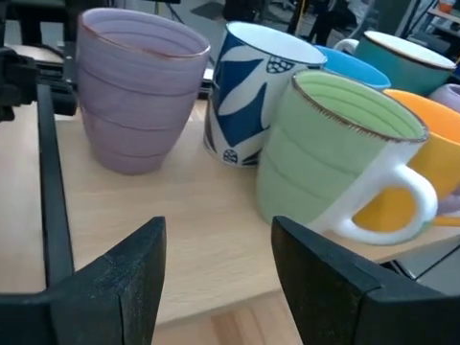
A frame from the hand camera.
Which sideways nudge to the blue mug located at column 343, row 65 is the risky one with the green mug located at column 418, row 68 nearby, left or right from the camera's view? -> right
To push the lilac mug located at column 141, row 52 away from the white handle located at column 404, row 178, should I put my hand on the left or right side of the lilac mug located at column 141, row 52, as seen from the camera? -> right
If something struck the blue mug located at column 343, row 65 on its left as seen in the photo, would the blue mug located at column 343, row 65 move toward the edge or the middle of the frame? -> the edge
To approach the green mug located at column 418, row 68 from the side away from the lilac mug located at column 141, row 52, do I come in from the right or left, in the camera view? -> right
Under the convention that brightness falls off with distance from the lens in a depth image, which object shows up more brightly, the white handle or the green mug located at column 418, row 68? -> the white handle
